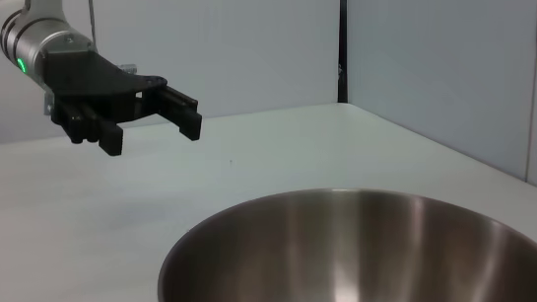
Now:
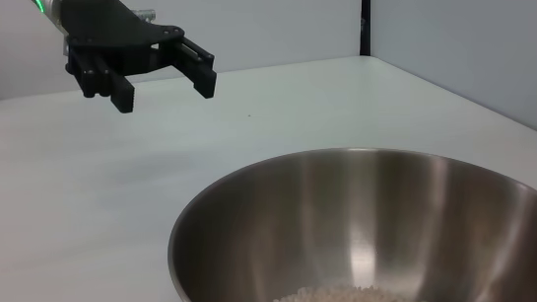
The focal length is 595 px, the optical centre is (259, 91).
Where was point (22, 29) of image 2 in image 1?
[6, 76]
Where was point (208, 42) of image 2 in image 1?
[190, 89]
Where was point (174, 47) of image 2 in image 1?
[158, 95]
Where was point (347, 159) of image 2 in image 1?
[330, 199]
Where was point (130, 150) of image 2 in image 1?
[114, 195]
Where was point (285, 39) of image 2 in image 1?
[265, 87]
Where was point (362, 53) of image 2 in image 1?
[339, 100]
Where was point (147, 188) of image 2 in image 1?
[131, 233]
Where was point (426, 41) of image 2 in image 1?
[401, 89]
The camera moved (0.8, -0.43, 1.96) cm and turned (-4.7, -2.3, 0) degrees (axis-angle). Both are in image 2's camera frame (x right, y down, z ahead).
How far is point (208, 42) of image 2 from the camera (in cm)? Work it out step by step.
In image 1: (190, 89)
Lens distortion: small
Without the rotation = (190, 89) rotated by (4.7, 2.3, 0) degrees = (214, 40)
Disparity in x = 214 - 208 = 6 px, too small to triangulate
Depth by eye ≈ 93.4 cm
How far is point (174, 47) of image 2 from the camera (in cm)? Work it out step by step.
In image 1: (158, 95)
Lens distortion: small
Without the rotation = (158, 95) rotated by (4.7, 2.3, 0) degrees = (182, 46)
Disparity in x = 182 - 174 = 8 px, too small to triangulate
Depth by eye ≈ 49.1 cm
